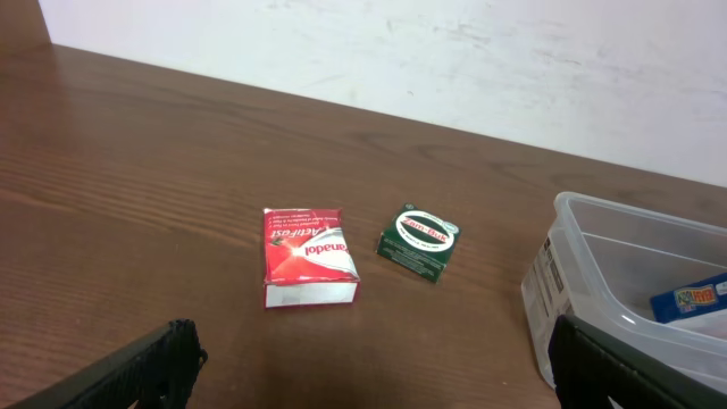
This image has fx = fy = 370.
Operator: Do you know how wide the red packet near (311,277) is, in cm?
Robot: 6.3 centimetres
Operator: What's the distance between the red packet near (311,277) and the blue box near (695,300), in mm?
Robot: 317 millimetres
